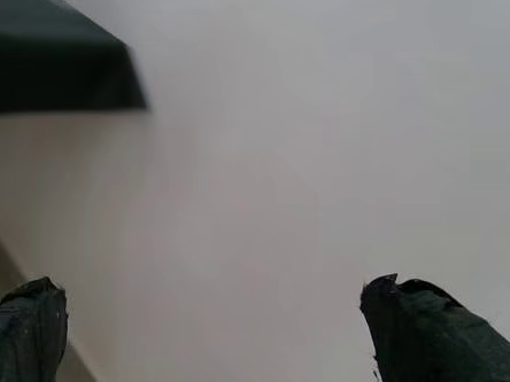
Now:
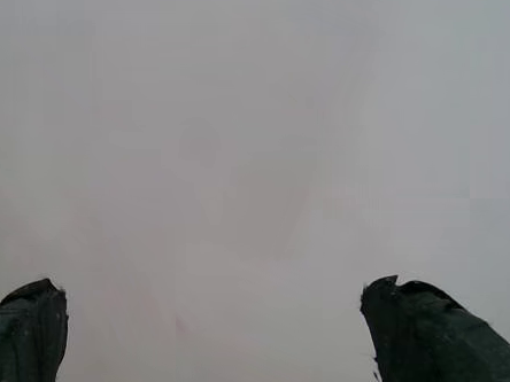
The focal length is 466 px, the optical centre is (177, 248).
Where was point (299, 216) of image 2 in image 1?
hidden
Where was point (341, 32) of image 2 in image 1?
out of view
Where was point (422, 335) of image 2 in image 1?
on the gripper
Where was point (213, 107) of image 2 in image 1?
[436, 238]
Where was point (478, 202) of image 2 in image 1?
out of view
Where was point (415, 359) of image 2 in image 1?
on the gripper
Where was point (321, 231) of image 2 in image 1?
out of view
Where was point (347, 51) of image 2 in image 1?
out of view
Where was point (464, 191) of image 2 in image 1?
out of view
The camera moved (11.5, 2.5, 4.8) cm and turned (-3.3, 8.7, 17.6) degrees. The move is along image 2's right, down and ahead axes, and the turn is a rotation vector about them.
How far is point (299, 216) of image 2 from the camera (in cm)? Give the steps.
In image 1: hidden, so can't triangulate
Depth by eye ~ 38.2 cm
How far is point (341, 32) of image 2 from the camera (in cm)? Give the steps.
In image 1: out of view, so can't triangulate
Depth by eye ~ 30.3 cm
